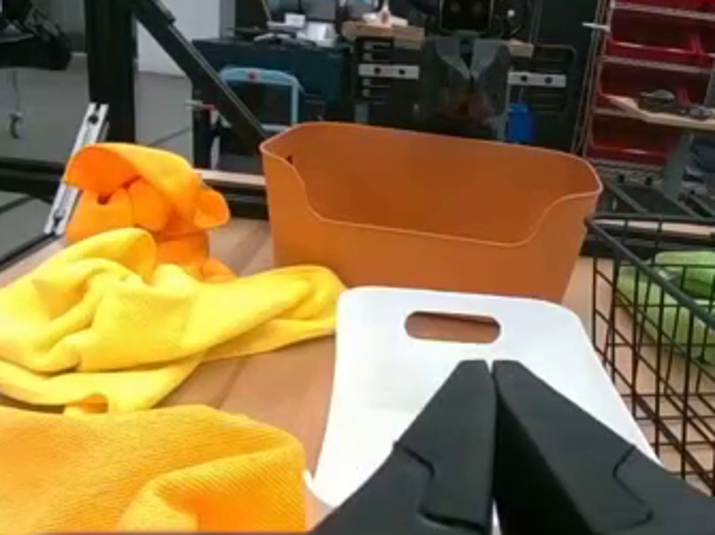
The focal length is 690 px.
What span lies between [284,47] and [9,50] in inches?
70.47

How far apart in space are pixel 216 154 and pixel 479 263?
241.2 centimetres

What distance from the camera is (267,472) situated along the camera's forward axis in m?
0.325

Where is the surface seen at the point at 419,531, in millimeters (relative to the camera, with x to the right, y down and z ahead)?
(5, 22, 58)

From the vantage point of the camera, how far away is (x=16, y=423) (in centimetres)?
35.0

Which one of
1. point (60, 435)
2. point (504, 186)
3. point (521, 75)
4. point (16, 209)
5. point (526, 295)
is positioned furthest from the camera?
point (16, 209)

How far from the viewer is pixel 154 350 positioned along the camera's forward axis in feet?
1.381

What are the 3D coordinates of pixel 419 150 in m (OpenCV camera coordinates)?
(0.061, -0.112, 0.660)

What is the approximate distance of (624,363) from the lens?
49.9cm

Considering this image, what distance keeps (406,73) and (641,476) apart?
55.5 cm

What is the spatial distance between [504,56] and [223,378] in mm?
325

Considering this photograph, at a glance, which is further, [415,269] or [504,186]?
[504,186]

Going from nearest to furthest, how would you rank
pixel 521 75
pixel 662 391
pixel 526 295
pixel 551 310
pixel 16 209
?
pixel 551 310, pixel 662 391, pixel 526 295, pixel 521 75, pixel 16 209

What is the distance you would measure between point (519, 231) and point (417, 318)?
0.912 ft

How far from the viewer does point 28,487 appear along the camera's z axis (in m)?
0.325

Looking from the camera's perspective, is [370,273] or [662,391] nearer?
[662,391]

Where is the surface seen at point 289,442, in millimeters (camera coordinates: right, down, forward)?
(-32, 84, 339)

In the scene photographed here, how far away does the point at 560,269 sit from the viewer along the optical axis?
1.710 ft

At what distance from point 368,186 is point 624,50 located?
3.750 meters

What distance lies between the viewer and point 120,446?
33.5 centimetres

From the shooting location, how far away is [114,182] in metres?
0.588

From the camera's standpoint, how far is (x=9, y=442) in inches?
13.56

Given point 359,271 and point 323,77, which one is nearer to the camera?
point 359,271
